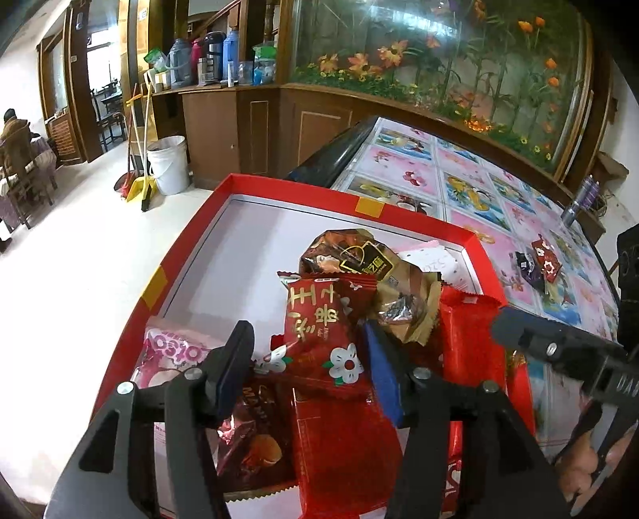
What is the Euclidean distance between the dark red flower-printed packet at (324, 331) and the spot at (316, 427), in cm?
around 4.8cm

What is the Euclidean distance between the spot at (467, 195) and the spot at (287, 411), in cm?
around 41.3cm

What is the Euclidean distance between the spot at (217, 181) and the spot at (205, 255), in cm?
around 157.4cm

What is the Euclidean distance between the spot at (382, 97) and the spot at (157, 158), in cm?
around 146.1cm

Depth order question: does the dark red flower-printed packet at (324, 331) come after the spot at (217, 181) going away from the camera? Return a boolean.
false

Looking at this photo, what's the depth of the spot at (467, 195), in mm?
around 344mm

